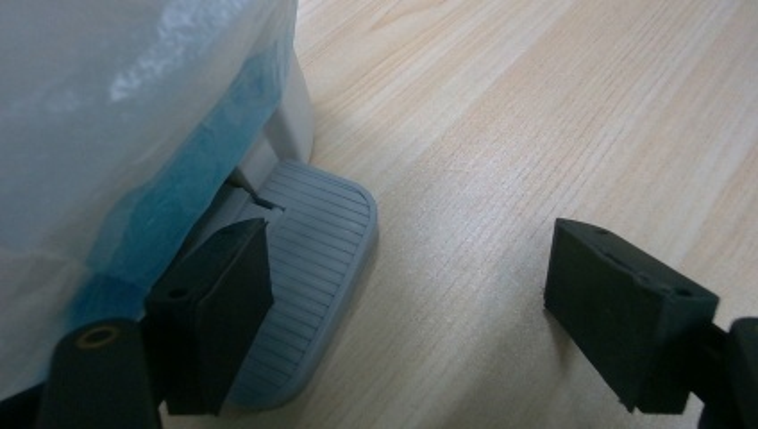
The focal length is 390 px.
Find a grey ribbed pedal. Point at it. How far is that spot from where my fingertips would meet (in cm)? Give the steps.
Where the fingertips would meet: at (412, 240), depth ≈ 11.4 cm
Grey ribbed pedal: at (322, 227), depth ≈ 11.5 cm
Ahead = object depth - fingertip depth = 11.5 - 11.4 = 0.1 cm
Right of the fingertips ≈ -2.6 cm
Down from the fingertips ≈ -0.4 cm
Total distance = √(ahead² + right² + down²) = √(0.1² + (-2.6)² + (-0.4)²) = 2.6 cm
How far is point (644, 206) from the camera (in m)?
0.117
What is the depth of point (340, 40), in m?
0.185
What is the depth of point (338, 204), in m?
0.118
